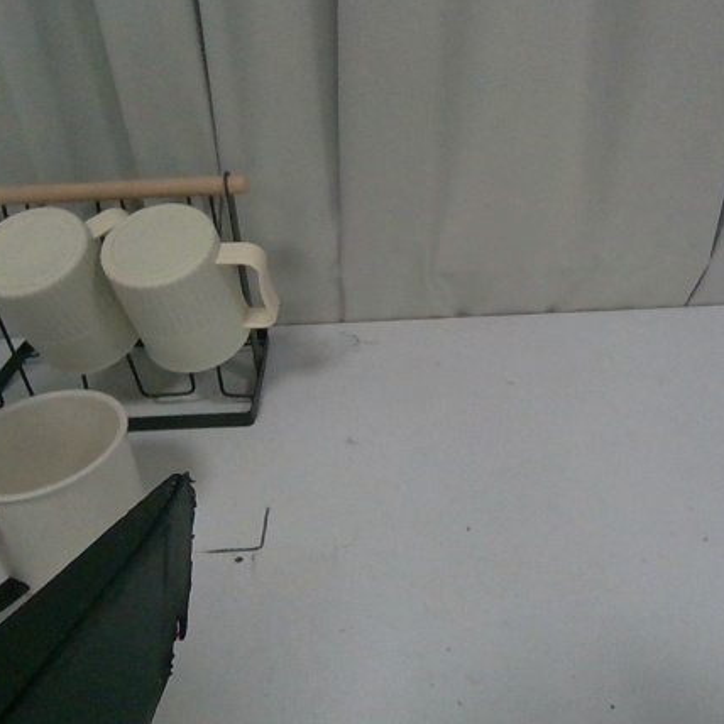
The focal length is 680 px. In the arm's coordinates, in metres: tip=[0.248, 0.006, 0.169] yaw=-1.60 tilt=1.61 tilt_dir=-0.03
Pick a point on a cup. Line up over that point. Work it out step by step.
Cup: at (29, 469)
Spot straight below the gripper: below the image
Offset right in the image ≈ -0.235 m
Offset up in the image ≈ 0.246 m
Image right, in the arm's axes = (cos(yaw), sin(yaw)) = (cos(-1.60), sin(-1.60)) = (-0.029, -1.000)
Image up, in the arm's axes = (-sin(yaw), cos(yaw)) = (1.000, -0.029)
Move = offset right × image right + offset up × image up = -0.235 × (-0.029, -1.000) + 0.246 × (1.000, -0.029) = (0.253, 0.228) m
New position = tip + move = (0.248, 0.006) + (0.253, 0.228) = (0.501, 0.234) m
Length of the move = √(0.253² + 0.228²) = 0.341 m
Lined up to begin with (within 0.02 m)? 0.341 ≥ 0.02, so no
